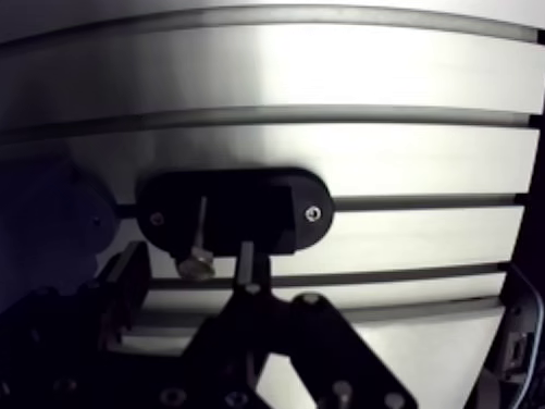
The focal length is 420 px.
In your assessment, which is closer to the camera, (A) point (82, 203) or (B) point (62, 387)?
(B) point (62, 387)

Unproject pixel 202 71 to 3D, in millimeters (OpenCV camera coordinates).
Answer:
(-33, -64, 192)

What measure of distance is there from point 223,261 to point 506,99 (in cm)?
18.5

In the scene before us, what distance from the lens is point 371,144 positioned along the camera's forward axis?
0.688ft

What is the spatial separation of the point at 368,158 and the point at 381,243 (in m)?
0.053

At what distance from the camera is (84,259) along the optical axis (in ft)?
0.711

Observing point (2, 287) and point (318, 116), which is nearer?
point (2, 287)

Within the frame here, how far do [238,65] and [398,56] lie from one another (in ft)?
0.258

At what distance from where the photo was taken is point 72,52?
0.603 ft

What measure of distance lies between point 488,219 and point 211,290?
17.5 cm

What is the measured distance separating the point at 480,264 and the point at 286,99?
0.554 feet

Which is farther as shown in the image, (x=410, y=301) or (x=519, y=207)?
(x=410, y=301)

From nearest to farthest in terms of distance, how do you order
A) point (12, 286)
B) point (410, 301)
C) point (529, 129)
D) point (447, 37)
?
1. point (12, 286)
2. point (447, 37)
3. point (529, 129)
4. point (410, 301)

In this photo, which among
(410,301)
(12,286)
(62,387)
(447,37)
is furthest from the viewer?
(410,301)

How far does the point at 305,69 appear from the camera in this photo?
0.193 m

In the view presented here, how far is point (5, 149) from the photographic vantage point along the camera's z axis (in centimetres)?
20.4

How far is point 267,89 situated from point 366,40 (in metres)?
0.054

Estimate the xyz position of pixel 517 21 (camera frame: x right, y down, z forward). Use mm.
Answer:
(131, -99, 179)

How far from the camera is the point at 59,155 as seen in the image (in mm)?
202

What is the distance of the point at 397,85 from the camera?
19.7 centimetres

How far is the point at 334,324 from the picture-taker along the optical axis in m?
0.115

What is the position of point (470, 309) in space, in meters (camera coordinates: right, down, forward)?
(0.133, 0.070, 0.252)

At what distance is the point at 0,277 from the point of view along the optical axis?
6.20 inches
